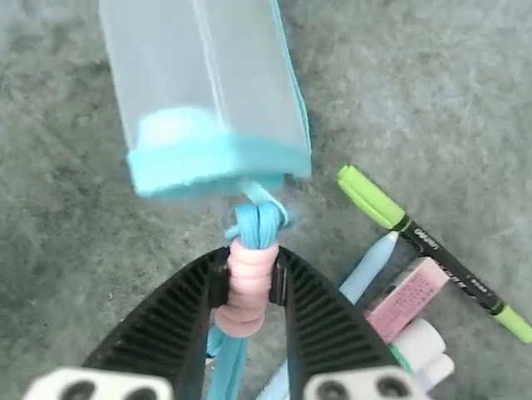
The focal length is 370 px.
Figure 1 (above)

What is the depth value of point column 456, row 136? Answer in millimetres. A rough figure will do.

221 millimeters

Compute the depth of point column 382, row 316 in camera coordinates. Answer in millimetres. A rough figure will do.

203 millimeters

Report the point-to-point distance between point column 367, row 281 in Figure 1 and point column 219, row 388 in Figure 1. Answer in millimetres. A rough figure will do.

102 millimeters

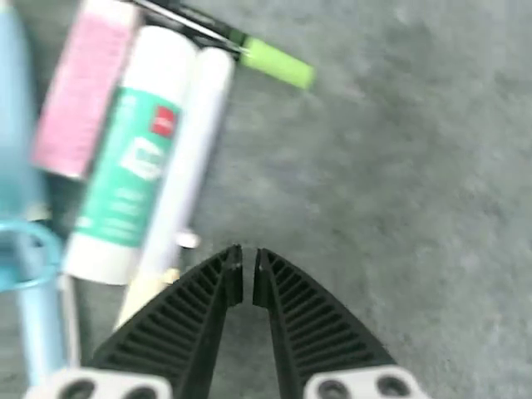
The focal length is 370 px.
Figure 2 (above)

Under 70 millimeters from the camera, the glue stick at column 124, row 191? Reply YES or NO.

NO

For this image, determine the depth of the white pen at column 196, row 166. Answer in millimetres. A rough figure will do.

149 millimeters

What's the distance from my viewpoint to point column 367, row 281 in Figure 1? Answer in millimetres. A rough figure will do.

205 millimeters

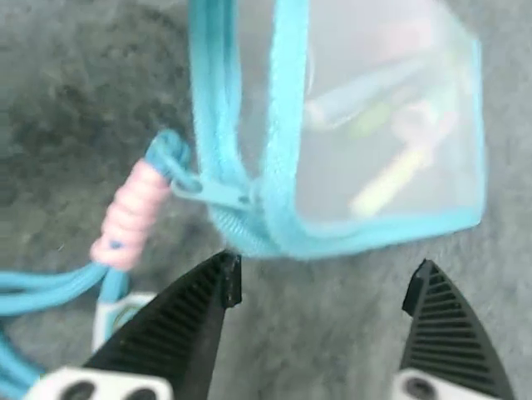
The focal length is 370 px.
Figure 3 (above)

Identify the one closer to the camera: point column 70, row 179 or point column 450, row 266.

point column 70, row 179

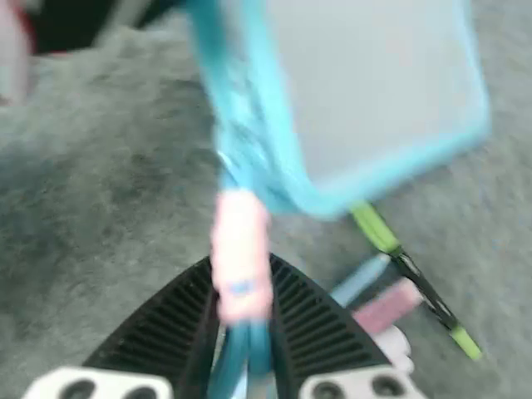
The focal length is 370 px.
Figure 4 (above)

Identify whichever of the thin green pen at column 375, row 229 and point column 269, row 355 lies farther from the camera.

the thin green pen at column 375, row 229

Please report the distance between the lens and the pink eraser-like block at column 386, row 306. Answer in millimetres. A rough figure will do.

250 millimeters

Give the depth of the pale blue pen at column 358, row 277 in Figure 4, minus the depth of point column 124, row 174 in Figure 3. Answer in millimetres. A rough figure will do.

61 millimeters

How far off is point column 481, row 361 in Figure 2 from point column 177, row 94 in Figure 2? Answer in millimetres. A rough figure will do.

178 millimeters

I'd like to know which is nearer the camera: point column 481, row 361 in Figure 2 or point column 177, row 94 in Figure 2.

point column 177, row 94 in Figure 2

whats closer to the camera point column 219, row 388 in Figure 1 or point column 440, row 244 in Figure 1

point column 219, row 388 in Figure 1

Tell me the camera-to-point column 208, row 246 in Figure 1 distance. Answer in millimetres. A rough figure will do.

212 millimeters

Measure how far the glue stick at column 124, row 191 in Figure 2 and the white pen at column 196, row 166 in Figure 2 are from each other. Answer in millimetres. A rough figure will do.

28 millimeters

